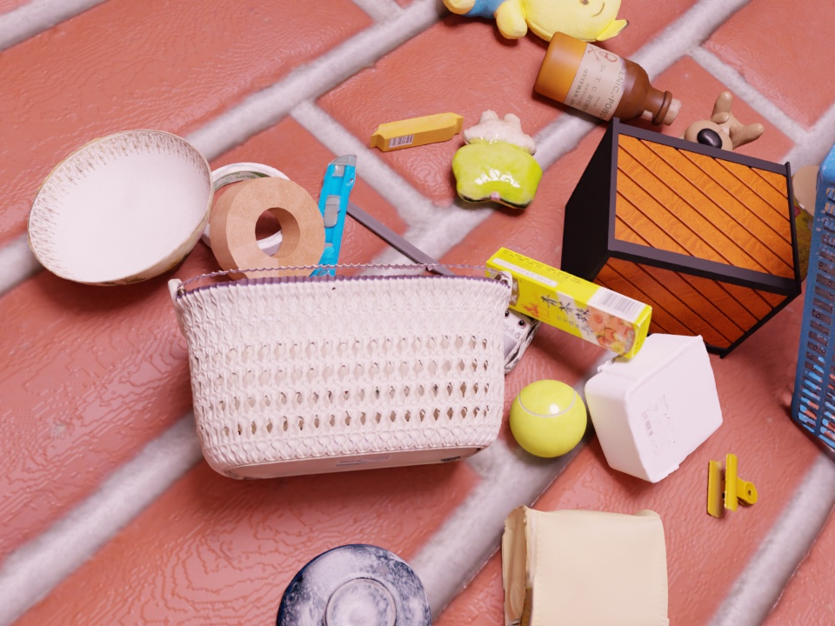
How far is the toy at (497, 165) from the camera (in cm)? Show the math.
Edges: (507, 113), (507, 206)
Physical span ≈ 9.4 cm
Span in pixels = 206 − 113 = 93 px
Focal length ≈ 800 px
Distance from the camera = focal length × physical span ÷ span in pixels = 800 × 9.4 ÷ 93 = 80.9 cm
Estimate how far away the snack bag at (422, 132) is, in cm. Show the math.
Edges: (370, 139), (462, 123)
Physical span ≈ 9.4 cm
Span in pixels = √((462 − 370)² + (139 − 123)²) = 93 px
Distance from the camera = focal length × physical span ÷ span in pixels = 800 × 9.4 ÷ 93 = 80.9 cm
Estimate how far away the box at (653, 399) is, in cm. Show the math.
Edges: (614, 360), (659, 481)
Physical span ≈ 11.3 cm
Span in pixels = √((659 − 614)² + (481 − 360)²) = 129 px
Distance from the camera = focal length × physical span ÷ span in pixels = 800 × 11.3 ÷ 129 = 70.1 cm
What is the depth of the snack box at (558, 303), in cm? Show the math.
Edges: (485, 271), (647, 336)
Physical span ≈ 14.9 cm
Span in pixels = √((647 − 485)² + (336 − 271)²) = 175 px
Distance from the camera = focal length × physical span ÷ span in pixels = 800 × 14.9 ÷ 175 = 68.1 cm
